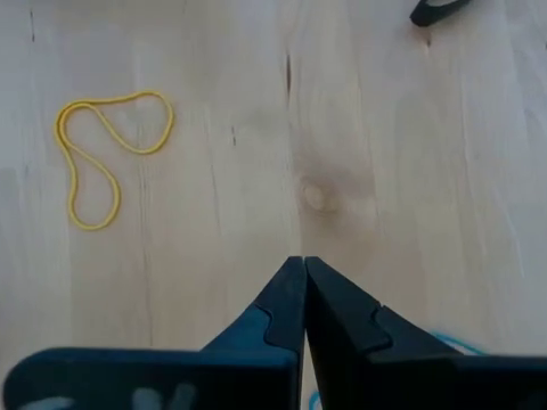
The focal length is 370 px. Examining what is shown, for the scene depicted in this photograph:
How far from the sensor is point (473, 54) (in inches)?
9.00

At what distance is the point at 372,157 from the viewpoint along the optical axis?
22.1 cm

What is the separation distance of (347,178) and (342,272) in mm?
55

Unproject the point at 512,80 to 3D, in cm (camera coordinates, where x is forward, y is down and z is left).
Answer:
(22.6, -7.5, -14.3)

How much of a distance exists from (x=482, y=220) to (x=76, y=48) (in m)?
0.271

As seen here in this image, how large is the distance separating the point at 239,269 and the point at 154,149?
0.295 feet

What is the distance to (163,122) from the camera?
0.226m

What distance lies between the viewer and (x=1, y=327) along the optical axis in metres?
0.211

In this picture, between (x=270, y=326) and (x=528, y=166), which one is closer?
(x=270, y=326)

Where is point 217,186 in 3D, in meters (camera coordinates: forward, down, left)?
(0.221, -0.011, 0.034)

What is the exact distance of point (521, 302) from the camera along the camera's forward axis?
8.25 inches

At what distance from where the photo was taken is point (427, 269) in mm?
212

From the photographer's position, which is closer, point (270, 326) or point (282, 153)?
point (270, 326)

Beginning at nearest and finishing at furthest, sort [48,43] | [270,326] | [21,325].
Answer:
[270,326] → [21,325] → [48,43]

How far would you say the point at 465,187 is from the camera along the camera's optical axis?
0.218 m

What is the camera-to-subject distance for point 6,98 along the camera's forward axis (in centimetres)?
22.9

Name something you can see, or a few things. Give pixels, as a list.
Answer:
- yellow band (63, 121)

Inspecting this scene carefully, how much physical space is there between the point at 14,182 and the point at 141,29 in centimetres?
12.7
